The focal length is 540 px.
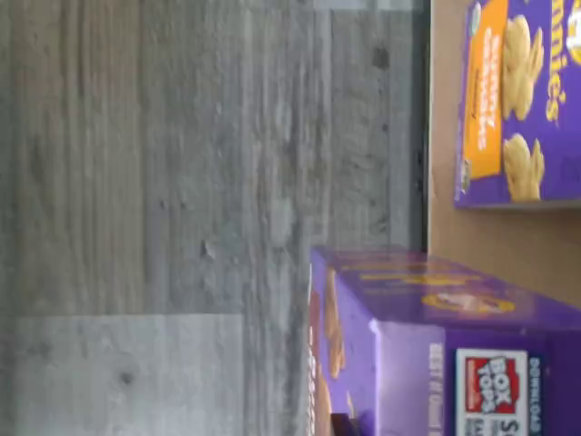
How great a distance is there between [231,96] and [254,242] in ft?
0.394

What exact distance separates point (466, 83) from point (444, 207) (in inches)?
3.35

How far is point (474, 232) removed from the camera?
1.273 ft

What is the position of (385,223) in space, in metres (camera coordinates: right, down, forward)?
(0.073, -0.003, 0.455)

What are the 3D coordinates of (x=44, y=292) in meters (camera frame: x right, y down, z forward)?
(-0.206, 0.052, 0.446)

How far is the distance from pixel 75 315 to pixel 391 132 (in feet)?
0.980

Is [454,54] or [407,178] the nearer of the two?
[454,54]

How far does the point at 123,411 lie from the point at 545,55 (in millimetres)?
396

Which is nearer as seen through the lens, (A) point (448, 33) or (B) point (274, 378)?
(A) point (448, 33)

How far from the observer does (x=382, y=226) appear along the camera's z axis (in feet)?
1.493

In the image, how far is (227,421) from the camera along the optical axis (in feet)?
1.486

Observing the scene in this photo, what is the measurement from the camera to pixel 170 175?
0.447 metres

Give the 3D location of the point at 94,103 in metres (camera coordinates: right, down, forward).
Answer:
(-0.164, -0.101, 0.444)

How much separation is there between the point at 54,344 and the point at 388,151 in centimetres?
31.5

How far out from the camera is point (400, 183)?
455 mm

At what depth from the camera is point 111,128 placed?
445mm

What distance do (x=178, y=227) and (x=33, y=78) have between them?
0.166 meters

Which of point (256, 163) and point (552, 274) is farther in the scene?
point (256, 163)

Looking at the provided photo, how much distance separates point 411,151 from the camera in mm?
455

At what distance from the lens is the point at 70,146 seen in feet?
1.458

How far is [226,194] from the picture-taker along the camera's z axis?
449 mm
